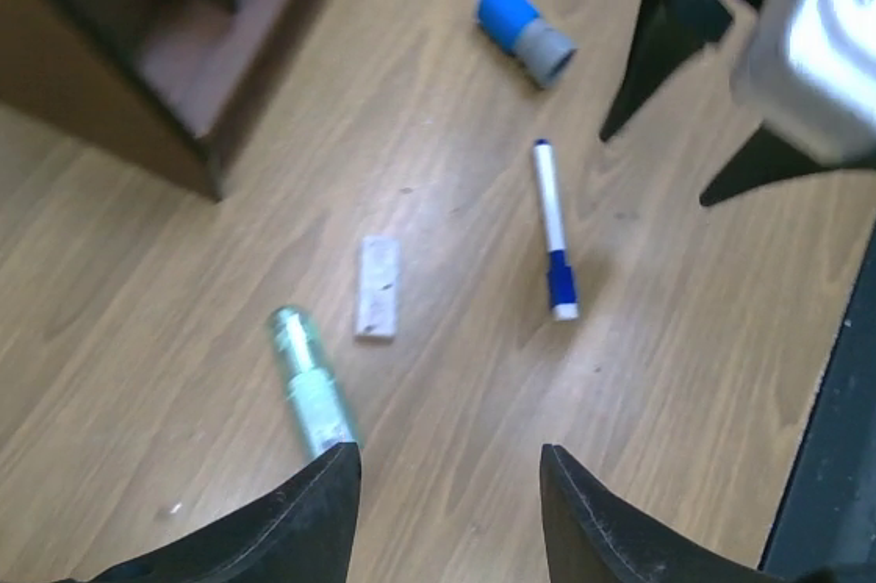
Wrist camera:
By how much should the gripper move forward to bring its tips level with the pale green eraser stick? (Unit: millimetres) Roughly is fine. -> 108
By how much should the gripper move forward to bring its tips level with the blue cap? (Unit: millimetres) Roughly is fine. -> 184
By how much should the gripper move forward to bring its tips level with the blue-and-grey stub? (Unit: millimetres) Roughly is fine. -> 303
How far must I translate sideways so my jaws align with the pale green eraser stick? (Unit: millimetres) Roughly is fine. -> 75 to the left
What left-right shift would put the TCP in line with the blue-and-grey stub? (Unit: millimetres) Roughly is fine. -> 37 to the right
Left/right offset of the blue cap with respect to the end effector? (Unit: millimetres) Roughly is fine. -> 56 to the right
